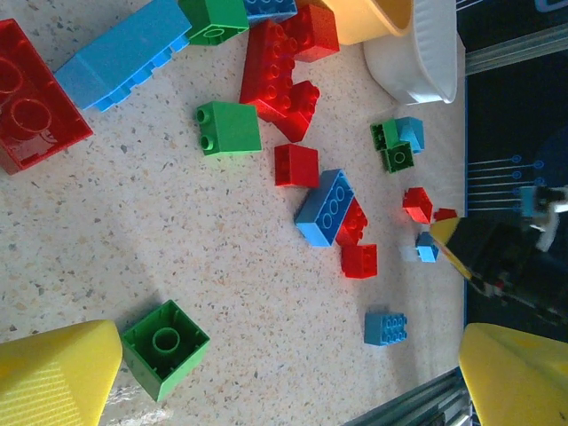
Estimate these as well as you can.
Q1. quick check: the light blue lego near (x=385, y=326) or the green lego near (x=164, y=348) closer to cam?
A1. green lego

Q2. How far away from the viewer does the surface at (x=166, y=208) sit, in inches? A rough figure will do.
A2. 8

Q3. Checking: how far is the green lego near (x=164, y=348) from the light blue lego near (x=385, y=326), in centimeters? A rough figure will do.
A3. 26

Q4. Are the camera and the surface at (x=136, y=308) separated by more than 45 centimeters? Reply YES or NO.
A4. NO

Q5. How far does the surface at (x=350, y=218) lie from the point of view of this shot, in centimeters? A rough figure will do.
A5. 32

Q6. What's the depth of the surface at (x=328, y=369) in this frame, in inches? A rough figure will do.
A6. 13

